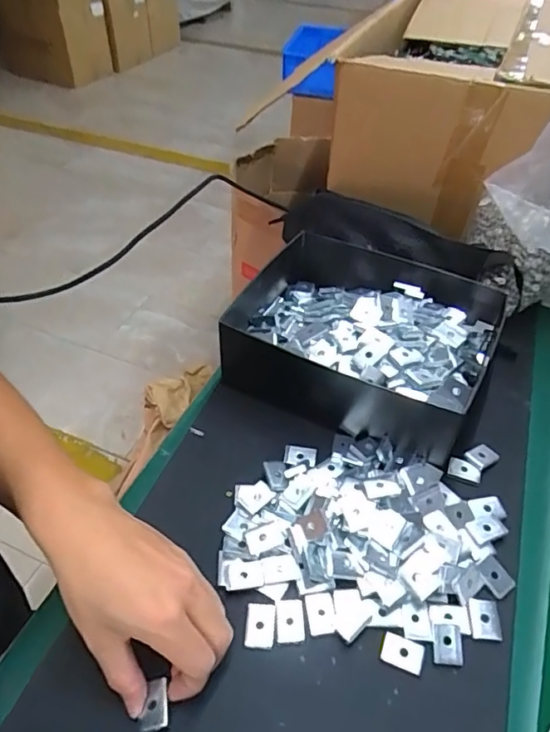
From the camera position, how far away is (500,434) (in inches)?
20.18

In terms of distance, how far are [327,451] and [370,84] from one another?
46.4 cm

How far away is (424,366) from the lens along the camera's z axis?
0.49m

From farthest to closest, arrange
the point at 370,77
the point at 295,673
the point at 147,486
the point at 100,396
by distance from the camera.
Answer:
the point at 100,396 → the point at 370,77 → the point at 147,486 → the point at 295,673

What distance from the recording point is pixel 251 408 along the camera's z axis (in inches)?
21.32

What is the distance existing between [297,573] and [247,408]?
0.18 meters

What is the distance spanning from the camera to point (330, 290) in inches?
24.28

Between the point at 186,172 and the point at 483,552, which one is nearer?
the point at 483,552

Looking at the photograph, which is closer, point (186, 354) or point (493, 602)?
point (493, 602)

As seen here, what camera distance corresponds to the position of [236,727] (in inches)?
13.85

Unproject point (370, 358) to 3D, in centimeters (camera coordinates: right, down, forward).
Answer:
(8.5, -0.6, 48.3)

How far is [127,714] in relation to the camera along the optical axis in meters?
0.35

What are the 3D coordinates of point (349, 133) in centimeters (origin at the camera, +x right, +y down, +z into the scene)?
(10.5, -32.8, 77.1)

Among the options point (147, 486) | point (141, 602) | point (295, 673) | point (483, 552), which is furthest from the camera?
point (147, 486)

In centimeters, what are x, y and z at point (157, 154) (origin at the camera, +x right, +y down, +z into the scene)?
(-57.9, -104.1, 269.5)

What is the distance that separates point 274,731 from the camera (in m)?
0.35

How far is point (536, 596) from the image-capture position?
417 millimetres

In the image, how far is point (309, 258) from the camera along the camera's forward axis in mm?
629

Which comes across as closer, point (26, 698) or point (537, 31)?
point (26, 698)

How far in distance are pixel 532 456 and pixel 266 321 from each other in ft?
0.90

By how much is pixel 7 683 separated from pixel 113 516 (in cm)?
14.1

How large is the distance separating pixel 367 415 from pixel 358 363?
0.05m

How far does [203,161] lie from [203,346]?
1.26 metres
